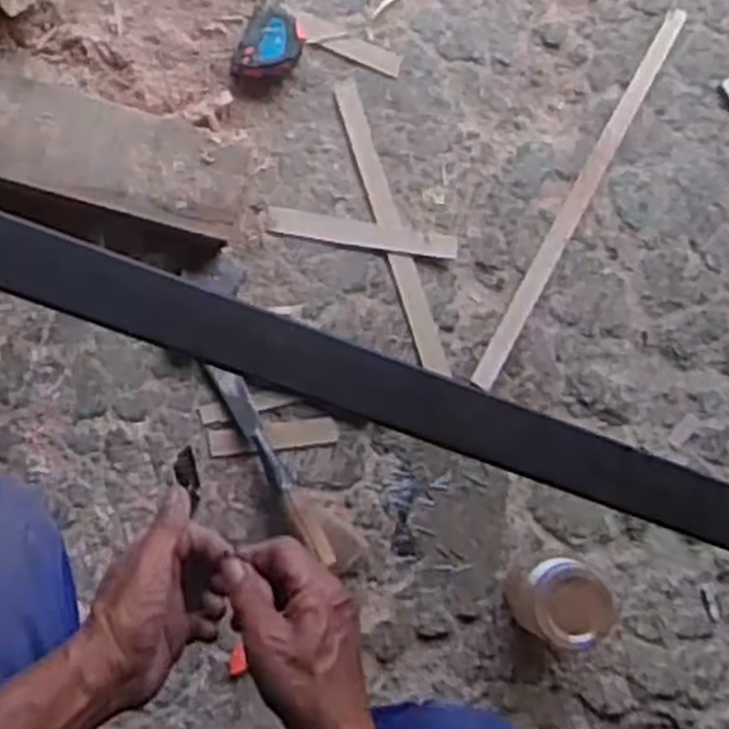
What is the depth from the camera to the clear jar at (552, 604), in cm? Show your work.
Edge pixels: (505, 602), (615, 602)
True size parallel to the image plane ≈ 12.8 cm
Size in the image = 615 − 505 = 110 px
Focal length ≈ 970 px
Depth = focal length × true size / size in the image = 970 × 12.8 / 110 = 112.9 cm
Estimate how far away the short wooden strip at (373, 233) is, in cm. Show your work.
Edge pixels: (264, 219), (457, 250)
True size parallel to the image plane ≈ 23.9 cm
Size in the image = √((457 − 264)² + (250 − 219)²) = 195 px
Depth = focal length × true size / size in the image = 970 × 23.9 / 195 = 118.9 cm
